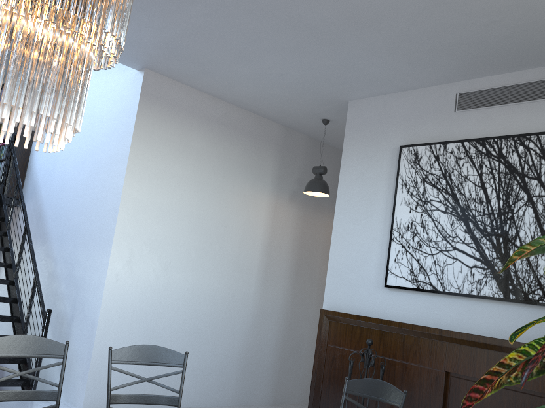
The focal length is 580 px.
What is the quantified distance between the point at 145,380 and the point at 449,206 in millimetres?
2941

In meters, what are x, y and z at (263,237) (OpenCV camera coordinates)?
(-0.11, 0.40, 6.82)

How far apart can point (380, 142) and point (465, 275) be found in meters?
1.54

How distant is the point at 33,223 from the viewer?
6940 mm

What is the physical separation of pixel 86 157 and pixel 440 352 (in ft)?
13.4

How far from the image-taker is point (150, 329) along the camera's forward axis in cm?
575

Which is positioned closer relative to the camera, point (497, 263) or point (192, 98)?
point (497, 263)

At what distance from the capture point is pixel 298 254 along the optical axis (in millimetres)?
7232

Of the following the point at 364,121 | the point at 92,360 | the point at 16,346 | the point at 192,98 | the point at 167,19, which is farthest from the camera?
the point at 192,98

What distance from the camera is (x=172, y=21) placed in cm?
459

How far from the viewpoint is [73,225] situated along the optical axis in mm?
6138

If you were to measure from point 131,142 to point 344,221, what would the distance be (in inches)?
86.8

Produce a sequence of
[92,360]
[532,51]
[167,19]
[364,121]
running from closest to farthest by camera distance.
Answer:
[532,51] → [167,19] → [92,360] → [364,121]

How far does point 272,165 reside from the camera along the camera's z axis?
6.94 metres

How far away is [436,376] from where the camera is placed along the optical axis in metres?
4.59

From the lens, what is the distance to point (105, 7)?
2234 millimetres

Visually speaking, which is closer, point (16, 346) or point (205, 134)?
point (16, 346)

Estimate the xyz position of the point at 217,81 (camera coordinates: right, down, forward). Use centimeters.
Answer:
(-55, -124, 582)

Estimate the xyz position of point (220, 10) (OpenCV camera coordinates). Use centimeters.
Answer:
(-39, -144, 430)

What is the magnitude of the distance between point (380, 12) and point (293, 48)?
3.15 feet

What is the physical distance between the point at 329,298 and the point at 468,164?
1.78m

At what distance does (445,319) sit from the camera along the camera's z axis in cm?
467

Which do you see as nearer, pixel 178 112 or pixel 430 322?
pixel 430 322
